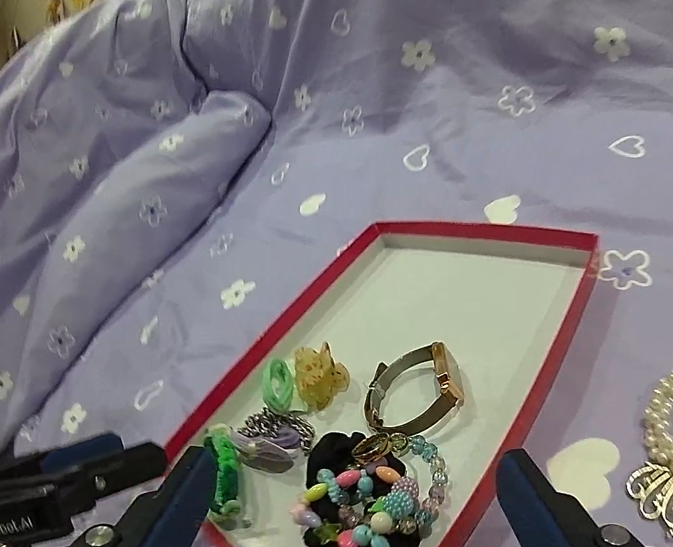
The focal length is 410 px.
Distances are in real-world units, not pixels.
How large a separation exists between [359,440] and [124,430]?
25.7 cm

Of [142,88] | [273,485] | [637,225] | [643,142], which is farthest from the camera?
[142,88]

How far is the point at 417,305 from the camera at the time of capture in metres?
0.305

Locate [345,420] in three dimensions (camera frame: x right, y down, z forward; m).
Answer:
(0.005, 0.093, 0.247)

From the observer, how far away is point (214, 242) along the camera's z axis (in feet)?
1.931

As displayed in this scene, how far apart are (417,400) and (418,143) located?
0.338 meters

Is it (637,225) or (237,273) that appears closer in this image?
(637,225)

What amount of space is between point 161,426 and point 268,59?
61.0 cm

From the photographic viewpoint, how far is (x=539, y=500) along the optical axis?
3.00 inches

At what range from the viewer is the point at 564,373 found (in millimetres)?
198

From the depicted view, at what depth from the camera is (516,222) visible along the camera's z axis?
33.6cm

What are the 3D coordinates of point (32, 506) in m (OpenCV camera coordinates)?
(-0.113, 0.078, 0.100)

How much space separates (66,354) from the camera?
503 millimetres

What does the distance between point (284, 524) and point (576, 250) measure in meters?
0.263

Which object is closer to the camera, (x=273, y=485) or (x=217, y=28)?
(x=273, y=485)

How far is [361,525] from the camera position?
15.3 cm

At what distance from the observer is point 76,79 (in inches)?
26.41

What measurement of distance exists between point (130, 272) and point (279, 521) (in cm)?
49.9

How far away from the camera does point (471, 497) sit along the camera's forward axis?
14.3 centimetres

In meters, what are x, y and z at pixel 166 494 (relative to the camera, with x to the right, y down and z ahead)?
(-0.043, 0.052, 0.083)

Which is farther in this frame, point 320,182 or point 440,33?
point 320,182

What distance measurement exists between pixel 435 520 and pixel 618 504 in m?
0.088

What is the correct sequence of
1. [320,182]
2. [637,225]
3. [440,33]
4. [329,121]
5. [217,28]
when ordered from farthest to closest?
[217,28] → [329,121] → [320,182] → [440,33] → [637,225]
